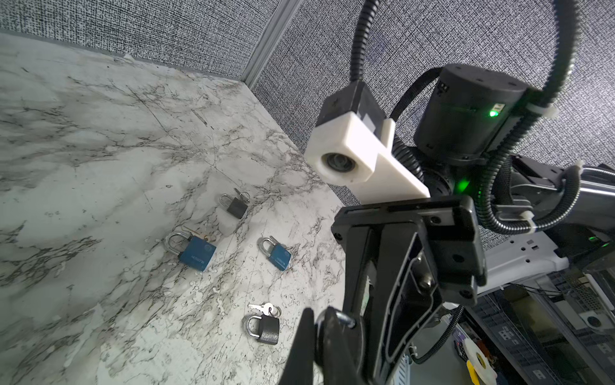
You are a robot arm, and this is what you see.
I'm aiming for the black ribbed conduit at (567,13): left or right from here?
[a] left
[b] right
[b] right

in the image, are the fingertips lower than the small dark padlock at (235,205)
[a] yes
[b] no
[a] yes

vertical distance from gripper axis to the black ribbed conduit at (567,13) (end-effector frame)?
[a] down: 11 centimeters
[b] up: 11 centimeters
[b] up: 11 centimeters

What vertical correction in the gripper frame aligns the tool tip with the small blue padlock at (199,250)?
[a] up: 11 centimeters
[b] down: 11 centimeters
[b] down: 11 centimeters

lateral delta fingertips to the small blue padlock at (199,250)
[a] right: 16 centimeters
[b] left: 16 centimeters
[b] left: 16 centimeters

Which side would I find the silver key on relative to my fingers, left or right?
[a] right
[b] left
[b] left

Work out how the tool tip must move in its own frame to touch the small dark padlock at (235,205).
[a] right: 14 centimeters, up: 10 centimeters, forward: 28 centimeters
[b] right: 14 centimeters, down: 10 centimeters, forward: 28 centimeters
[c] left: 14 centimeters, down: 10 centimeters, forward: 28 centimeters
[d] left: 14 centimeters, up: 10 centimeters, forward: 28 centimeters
[c] left: 14 centimeters, down: 10 centimeters, forward: 28 centimeters

